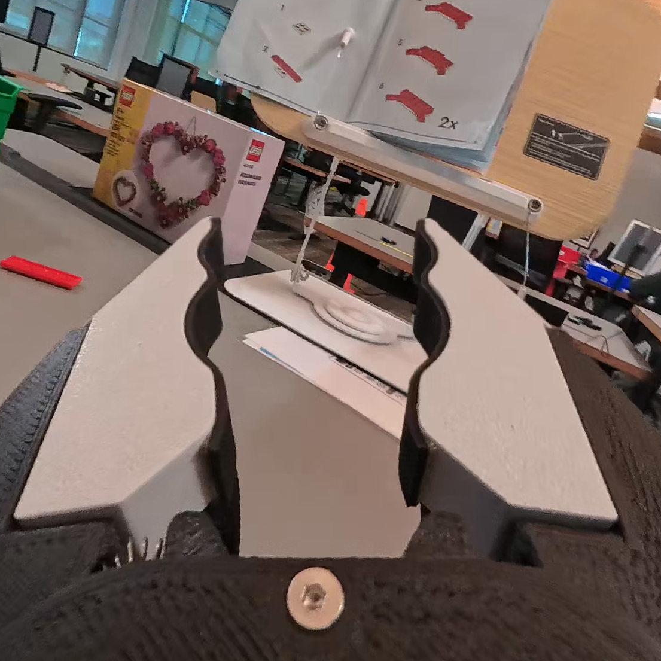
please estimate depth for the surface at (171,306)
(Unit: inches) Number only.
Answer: 3.8
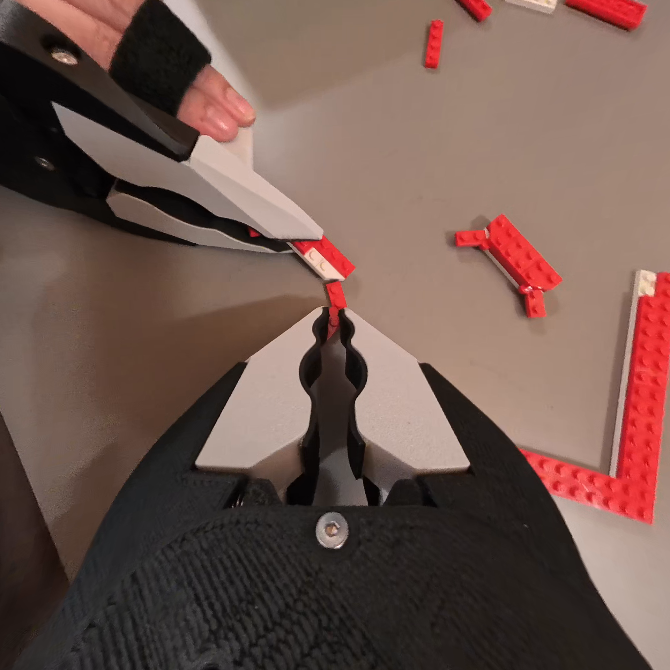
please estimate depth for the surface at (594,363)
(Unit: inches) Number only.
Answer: 6.0
